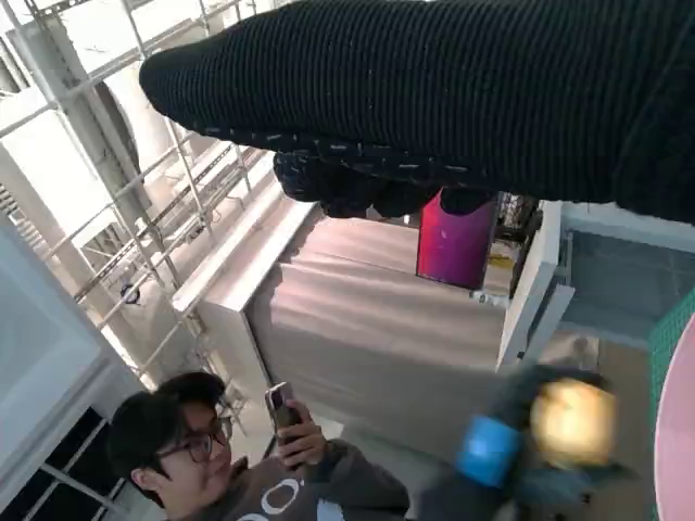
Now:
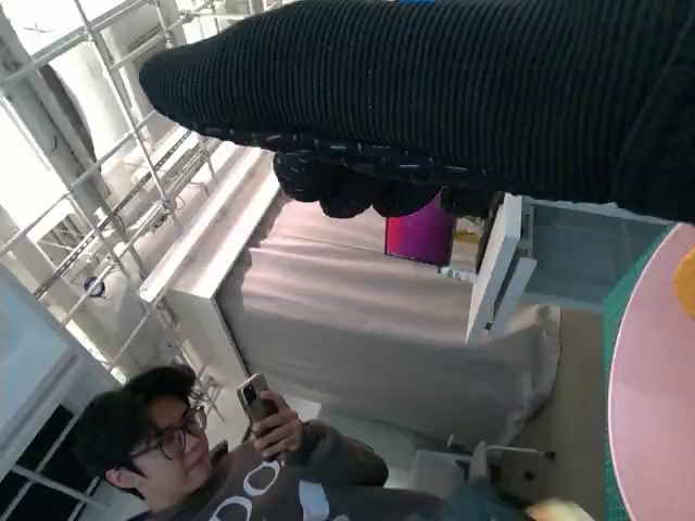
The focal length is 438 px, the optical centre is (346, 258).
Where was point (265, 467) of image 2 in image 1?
[285, 485]
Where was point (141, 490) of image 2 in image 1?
[162, 495]
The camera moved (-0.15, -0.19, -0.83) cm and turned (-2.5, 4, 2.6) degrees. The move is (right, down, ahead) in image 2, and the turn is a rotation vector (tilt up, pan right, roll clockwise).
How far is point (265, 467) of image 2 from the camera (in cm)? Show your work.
Match in image 1: (285, 485)
Lens distortion: small
Without the rotation = (285, 485) rotated by (2.5, -4, -2.6) degrees = (265, 467)
Parallax in x = 265 - 265 = 0 px, too small to triangulate
Depth by eye ~ 68.5 cm
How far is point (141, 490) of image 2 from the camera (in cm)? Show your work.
Match in image 1: (162, 495)
Lens distortion: small
Without the rotation = (162, 495) rotated by (2.5, -4, -2.6) degrees = (140, 487)
Parallax in y = 487 - 490 = -3 px, too small to triangulate
Depth by eye ~ 65.6 cm
